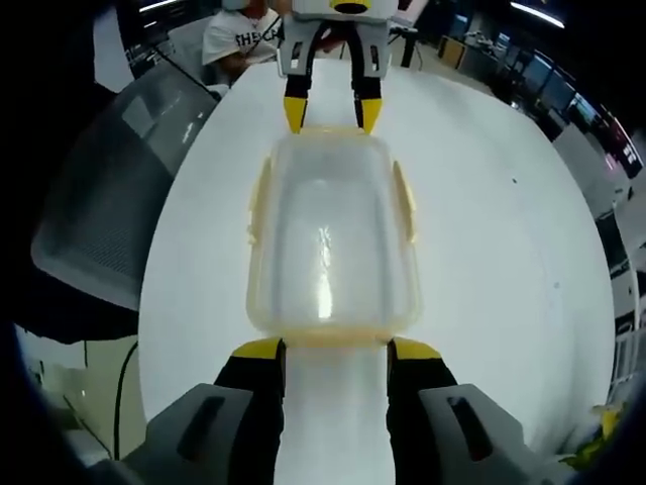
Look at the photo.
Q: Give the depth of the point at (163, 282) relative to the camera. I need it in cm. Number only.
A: 18.8
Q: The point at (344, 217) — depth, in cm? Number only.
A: 22.5
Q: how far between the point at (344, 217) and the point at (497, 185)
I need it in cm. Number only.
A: 28.1
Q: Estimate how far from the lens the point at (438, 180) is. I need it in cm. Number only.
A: 26.1
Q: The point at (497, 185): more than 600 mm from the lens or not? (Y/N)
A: N
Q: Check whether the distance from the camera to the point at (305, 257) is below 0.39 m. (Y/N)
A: Y
